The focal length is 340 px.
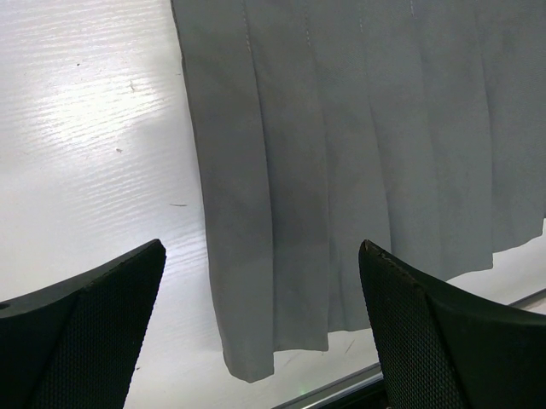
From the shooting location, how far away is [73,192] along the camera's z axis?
235mm

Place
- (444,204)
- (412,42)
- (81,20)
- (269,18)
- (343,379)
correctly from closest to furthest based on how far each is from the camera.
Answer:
(81,20) → (269,18) → (412,42) → (444,204) → (343,379)

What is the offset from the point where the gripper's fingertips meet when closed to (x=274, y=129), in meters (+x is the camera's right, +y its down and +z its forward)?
(0.007, -0.076, 0.108)

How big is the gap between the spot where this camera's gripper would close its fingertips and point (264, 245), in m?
0.13

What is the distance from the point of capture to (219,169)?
25.2cm

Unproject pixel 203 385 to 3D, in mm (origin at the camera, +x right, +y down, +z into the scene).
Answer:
(-66, 170, 318)

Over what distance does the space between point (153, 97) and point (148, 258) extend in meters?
0.14

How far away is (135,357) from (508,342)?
0.11 m

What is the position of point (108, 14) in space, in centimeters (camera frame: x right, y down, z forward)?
(-10.3, -12.1, 20.8)

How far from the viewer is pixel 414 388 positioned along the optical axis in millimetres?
89

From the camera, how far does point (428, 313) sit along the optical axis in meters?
0.08

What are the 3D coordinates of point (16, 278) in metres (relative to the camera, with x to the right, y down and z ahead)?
(-0.188, 0.052, 0.242)

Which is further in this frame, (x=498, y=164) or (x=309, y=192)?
(x=498, y=164)

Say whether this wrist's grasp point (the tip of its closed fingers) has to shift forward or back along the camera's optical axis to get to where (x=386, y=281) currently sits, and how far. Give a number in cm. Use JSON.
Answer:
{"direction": "back", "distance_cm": 3.9}

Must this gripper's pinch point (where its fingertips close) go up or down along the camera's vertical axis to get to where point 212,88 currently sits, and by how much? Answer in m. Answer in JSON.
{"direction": "up", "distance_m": 0.100}

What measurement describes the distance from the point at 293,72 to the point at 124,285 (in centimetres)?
19.8

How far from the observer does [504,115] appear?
300 mm

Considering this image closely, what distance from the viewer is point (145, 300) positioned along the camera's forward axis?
0.412 ft

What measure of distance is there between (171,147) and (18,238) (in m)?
0.12

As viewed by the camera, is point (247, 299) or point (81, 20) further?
point (247, 299)

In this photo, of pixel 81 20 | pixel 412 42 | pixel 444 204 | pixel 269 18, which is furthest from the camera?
pixel 444 204

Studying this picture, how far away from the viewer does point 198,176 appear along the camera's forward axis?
25.5cm

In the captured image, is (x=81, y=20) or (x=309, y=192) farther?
(x=309, y=192)

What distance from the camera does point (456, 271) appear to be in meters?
0.35

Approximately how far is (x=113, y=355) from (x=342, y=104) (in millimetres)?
232

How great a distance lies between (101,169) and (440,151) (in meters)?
0.28

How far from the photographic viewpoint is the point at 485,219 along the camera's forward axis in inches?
13.28
